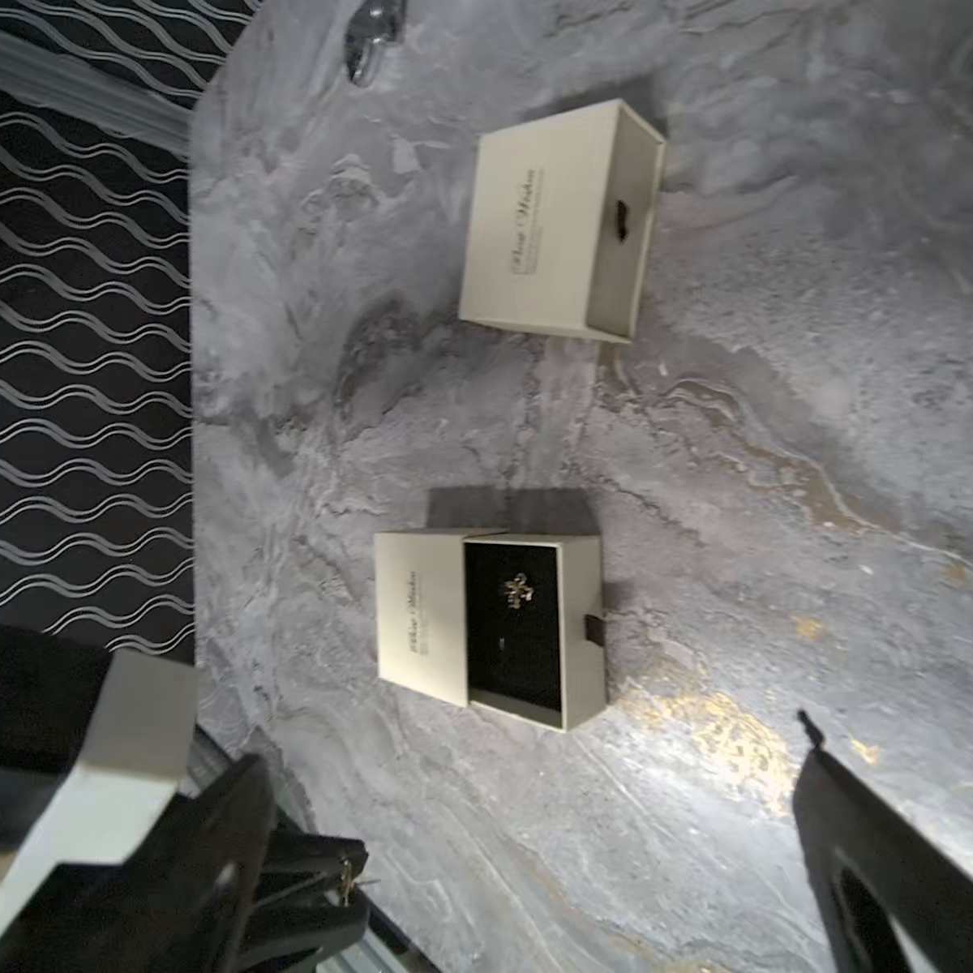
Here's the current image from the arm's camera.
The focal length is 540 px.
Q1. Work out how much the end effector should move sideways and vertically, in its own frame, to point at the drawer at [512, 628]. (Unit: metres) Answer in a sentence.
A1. The gripper should go 0.015 m left and 0.090 m down.

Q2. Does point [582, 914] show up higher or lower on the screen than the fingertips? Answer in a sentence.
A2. In the image, point [582, 914] appears lower than the fingertips.

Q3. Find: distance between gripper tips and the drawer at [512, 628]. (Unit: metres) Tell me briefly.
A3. 0.167 m, roughly.

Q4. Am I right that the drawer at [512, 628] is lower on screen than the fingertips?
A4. No.

